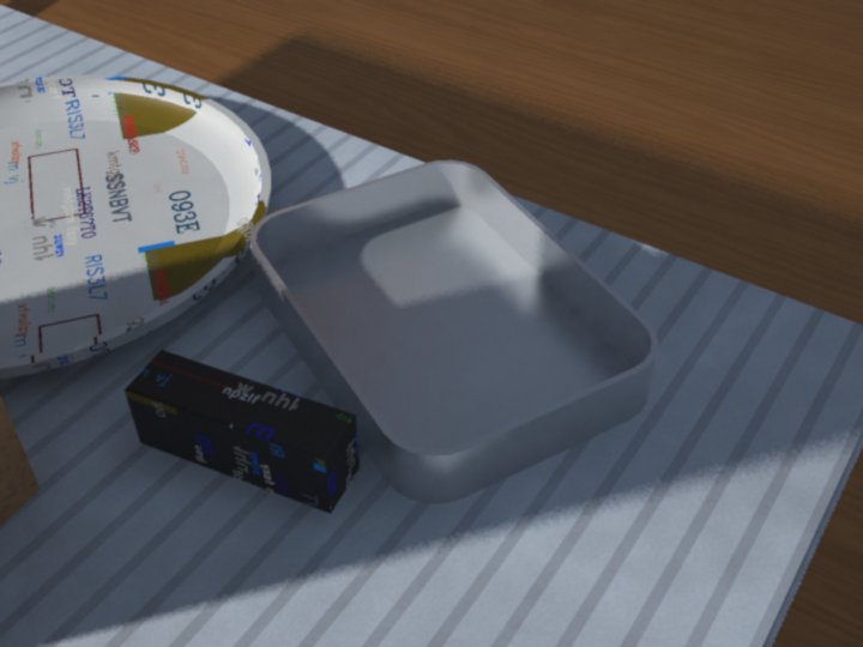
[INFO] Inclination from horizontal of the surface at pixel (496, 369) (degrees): 0
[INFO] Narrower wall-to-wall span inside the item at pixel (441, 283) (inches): 3.8
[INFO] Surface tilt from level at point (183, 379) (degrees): 0
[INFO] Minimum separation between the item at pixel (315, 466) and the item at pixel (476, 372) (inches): 0.2
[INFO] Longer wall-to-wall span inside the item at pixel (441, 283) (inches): 5.3
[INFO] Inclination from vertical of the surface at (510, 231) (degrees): 0
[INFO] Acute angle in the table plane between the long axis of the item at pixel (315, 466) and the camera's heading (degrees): 66
